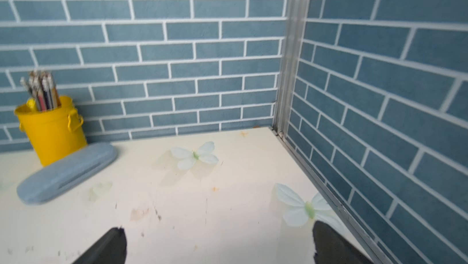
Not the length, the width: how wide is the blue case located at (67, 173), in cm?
Somewhere near 5.7 centimeters.
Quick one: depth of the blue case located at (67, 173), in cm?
I'd say 35.4 centimeters.
